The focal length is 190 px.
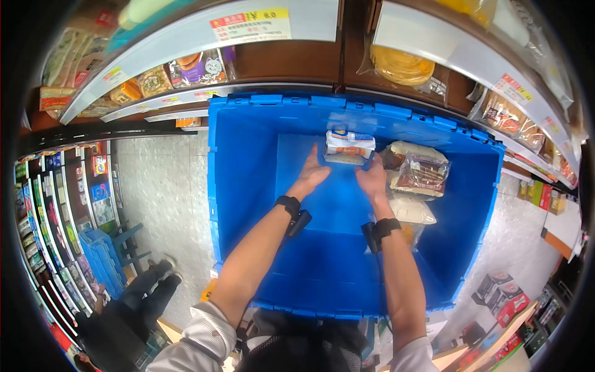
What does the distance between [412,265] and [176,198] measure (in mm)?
1546

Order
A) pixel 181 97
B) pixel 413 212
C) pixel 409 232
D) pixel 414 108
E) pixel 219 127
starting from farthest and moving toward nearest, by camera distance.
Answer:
1. pixel 409 232
2. pixel 413 212
3. pixel 181 97
4. pixel 219 127
5. pixel 414 108

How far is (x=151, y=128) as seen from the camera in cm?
81.7

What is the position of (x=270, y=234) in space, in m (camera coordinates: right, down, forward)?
(-0.060, 0.083, 0.326)

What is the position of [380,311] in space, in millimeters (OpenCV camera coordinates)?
(167, 275, 332)

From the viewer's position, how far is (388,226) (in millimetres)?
336

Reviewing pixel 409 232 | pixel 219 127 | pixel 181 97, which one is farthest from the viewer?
pixel 409 232

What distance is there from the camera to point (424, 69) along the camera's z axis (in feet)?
0.736

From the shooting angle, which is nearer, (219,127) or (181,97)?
(219,127)

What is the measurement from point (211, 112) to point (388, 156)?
45.3 centimetres

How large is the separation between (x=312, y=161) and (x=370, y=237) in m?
0.215

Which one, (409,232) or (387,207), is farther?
(409,232)

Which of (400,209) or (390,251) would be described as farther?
(400,209)

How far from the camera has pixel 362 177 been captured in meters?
0.413

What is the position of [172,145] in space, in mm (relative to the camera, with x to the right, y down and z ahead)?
(-997, -322, 1157)

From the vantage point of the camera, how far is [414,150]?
44.0cm

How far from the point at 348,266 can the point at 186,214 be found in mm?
1292

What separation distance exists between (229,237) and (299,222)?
156 millimetres

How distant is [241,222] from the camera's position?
418 mm

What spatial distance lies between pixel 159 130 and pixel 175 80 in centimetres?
89.1

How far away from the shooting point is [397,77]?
0.829 ft

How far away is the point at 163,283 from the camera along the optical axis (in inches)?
60.51

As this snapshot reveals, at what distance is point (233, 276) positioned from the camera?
0.839 ft
